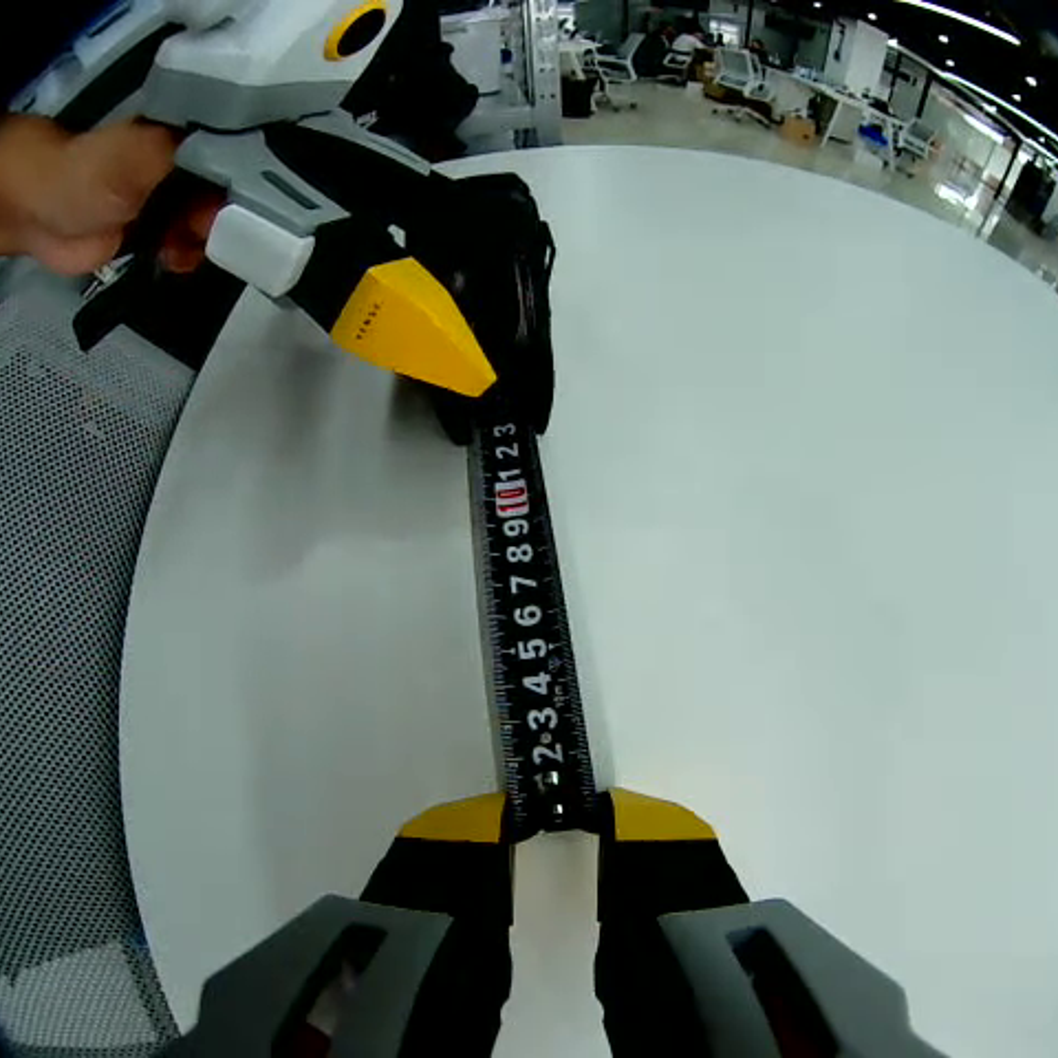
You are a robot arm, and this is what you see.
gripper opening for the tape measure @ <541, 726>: 2 centimetres
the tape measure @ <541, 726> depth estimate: 11 centimetres
